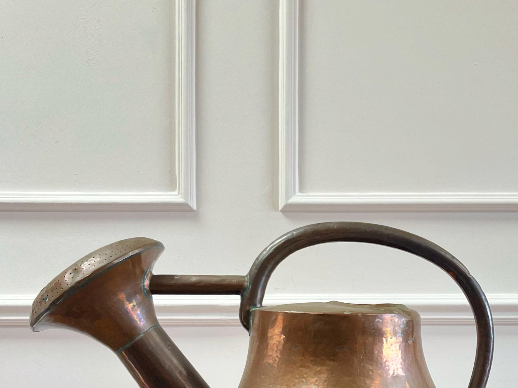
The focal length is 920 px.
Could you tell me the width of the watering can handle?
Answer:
29.0 cm.
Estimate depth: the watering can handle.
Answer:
113.1 cm.
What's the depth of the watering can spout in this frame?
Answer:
112.2 cm.
